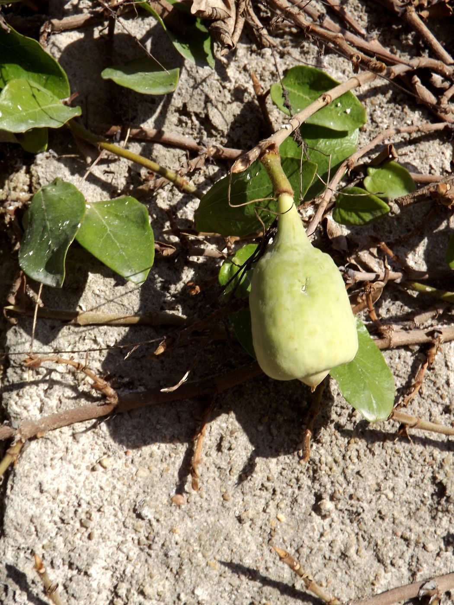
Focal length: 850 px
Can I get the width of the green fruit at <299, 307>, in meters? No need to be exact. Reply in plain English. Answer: The span of the green fruit at <299, 307> from edge to edge is 0.03 m.
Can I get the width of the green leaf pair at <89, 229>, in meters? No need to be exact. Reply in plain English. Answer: The span of the green leaf pair at <89, 229> from edge to edge is 0.05 m.
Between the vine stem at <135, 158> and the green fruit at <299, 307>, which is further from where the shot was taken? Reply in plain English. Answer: Ranking the green fruit at <299, 307> and the vine stem at <135, 158> by depth, the farther comes out as the vine stem.
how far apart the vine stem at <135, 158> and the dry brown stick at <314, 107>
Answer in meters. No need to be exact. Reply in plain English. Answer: The vector from the vine stem at <135, 158> to the dry brown stick at <314, 107> has a length of 0.09 m.
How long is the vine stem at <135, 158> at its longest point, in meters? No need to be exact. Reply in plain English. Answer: The longest side of the vine stem at <135, 158> is approximately 0.06 m.
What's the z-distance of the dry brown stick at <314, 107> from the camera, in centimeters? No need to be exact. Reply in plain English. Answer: The dry brown stick at <314, 107> lies at roughly 31 cm from the camera.
